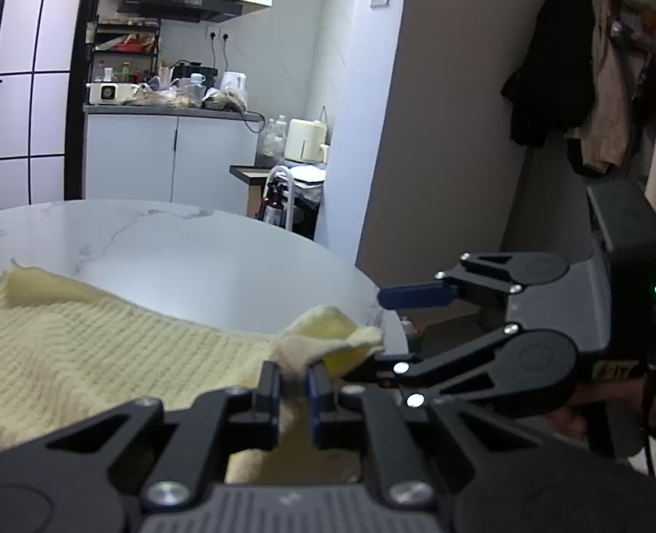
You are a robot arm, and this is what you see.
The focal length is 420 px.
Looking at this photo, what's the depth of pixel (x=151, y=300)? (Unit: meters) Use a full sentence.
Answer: From where the picture was taken, pixel (x=151, y=300) is about 0.316 meters away.
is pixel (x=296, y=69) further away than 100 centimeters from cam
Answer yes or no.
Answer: Yes
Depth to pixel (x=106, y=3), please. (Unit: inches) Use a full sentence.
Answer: In this image, the depth of pixel (x=106, y=3) is roughly 70.9 inches.
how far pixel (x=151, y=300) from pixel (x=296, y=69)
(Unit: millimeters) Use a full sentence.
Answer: A straight line from pixel (x=151, y=300) to pixel (x=296, y=69) would be 2761 millimeters long.
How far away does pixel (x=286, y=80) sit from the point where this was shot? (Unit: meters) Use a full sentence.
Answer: Pixel (x=286, y=80) lies at roughly 2.678 meters from the camera.
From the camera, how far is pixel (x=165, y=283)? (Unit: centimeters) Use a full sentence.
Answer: The distance between the lens and pixel (x=165, y=283) is 34.6 centimeters.
